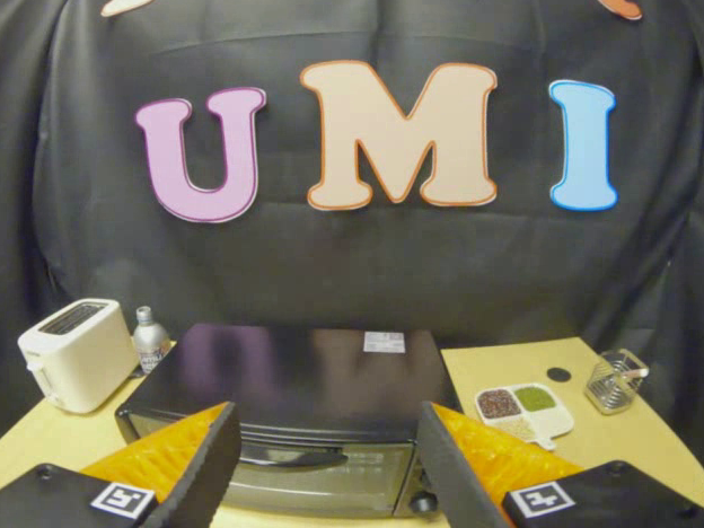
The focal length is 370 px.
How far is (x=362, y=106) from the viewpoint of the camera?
1.987 feet

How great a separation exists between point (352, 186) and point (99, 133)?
1.948 ft

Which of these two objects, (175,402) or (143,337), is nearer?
(175,402)

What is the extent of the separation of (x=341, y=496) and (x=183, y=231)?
634 mm

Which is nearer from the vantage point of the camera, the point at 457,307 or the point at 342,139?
the point at 342,139

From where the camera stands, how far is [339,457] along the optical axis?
26.8cm

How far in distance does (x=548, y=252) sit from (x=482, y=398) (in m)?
0.366

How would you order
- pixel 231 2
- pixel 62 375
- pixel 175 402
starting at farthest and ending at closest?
1. pixel 231 2
2. pixel 62 375
3. pixel 175 402

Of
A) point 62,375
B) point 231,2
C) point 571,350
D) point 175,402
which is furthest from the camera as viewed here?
point 571,350

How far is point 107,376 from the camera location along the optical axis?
52.1cm

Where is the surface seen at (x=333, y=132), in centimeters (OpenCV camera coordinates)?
(-3.2, -27.1, 62.5)

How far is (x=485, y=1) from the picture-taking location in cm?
52.0

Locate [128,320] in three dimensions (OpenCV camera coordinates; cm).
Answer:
(-54.7, 16.1, 77.8)

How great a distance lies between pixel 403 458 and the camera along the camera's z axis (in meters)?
0.271

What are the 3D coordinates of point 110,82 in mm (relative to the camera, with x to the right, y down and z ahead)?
(-542, -470, 602)

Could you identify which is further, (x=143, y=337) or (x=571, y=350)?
(x=571, y=350)

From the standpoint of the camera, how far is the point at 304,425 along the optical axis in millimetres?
286

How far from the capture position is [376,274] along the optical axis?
0.718 m

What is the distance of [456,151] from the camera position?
0.630 meters

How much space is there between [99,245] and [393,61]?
2.552ft

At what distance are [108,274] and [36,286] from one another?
0.874 feet

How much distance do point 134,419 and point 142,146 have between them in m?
0.639

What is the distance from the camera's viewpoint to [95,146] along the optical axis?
65.0 centimetres
